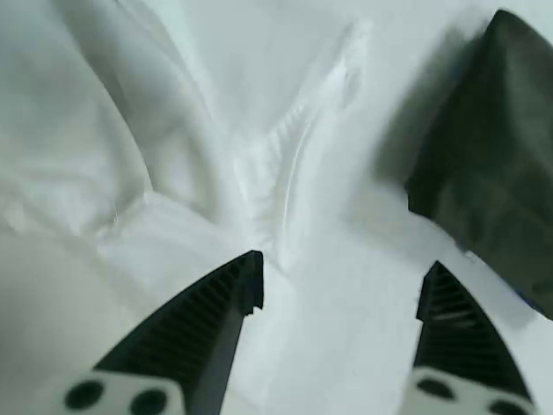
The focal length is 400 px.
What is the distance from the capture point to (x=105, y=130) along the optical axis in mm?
227

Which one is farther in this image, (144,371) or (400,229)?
(400,229)

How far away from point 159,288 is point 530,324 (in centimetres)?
26.0

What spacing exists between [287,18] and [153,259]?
171mm

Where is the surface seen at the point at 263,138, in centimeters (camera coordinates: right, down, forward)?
(-0.8, -4.3, 24.7)

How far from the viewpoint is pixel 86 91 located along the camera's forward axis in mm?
226

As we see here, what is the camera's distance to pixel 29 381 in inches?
8.43

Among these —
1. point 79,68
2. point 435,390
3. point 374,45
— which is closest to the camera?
point 435,390

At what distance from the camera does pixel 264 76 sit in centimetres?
24.9

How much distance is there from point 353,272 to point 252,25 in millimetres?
169

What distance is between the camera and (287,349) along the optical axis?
24.5cm

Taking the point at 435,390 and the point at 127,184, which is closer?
the point at 435,390

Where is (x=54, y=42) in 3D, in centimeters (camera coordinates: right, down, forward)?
(-12.3, -9.1, 22.2)

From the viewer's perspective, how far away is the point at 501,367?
8.2 centimetres

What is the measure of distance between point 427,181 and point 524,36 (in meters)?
0.122

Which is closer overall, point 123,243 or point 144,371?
point 144,371

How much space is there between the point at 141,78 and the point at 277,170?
0.095 metres

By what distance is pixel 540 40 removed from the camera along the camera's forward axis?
0.257 m

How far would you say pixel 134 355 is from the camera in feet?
0.283

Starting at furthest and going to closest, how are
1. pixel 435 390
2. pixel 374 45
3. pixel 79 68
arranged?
pixel 374 45 > pixel 79 68 > pixel 435 390

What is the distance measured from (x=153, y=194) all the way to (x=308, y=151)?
98 mm

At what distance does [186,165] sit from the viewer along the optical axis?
237 mm

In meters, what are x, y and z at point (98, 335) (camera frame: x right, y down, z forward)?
(-0.099, 0.071, 0.223)
